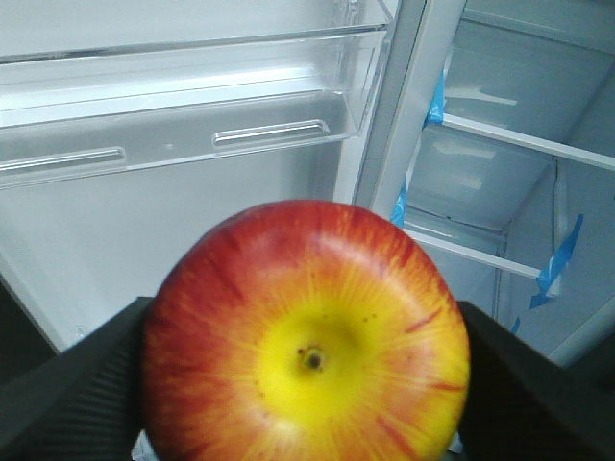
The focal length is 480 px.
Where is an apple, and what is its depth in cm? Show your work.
Pixel: (306, 338)
Endpoints: (144, 330), (465, 330)
Apparent size = 465 − 144 = 321 px
Actual size ≈ 6.5 cm
Distance from the camera = focal length × actual size ÷ apparent size = 480 × 6.5 ÷ 321 = 9.7 cm
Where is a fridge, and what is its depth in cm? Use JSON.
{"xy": [99, 160], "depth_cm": 29.7}
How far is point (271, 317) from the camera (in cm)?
9.1
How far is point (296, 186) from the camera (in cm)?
47.2
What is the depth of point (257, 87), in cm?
35.1
